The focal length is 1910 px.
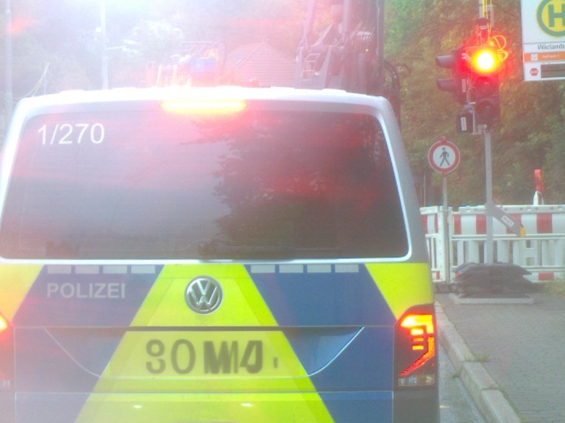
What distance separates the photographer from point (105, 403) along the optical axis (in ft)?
22.8

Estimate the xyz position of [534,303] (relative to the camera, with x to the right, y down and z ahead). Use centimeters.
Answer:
(292, 106, 2218)

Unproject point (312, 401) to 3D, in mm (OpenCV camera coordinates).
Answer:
(109, 693, 7008)

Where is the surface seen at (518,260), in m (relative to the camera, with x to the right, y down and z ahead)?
(2.99, 0.62, 24.29)

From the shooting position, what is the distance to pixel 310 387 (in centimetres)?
701

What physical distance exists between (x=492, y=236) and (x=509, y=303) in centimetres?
233

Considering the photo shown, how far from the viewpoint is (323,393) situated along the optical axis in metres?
7.01

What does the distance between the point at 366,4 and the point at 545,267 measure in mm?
33375

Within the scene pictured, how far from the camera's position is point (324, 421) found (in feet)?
22.9

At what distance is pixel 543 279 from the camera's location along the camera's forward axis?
24.1 meters

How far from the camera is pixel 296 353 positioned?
7029 millimetres

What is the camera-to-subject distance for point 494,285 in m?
24.2

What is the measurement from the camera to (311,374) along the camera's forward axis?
7012 mm

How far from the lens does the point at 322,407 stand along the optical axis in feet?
23.0
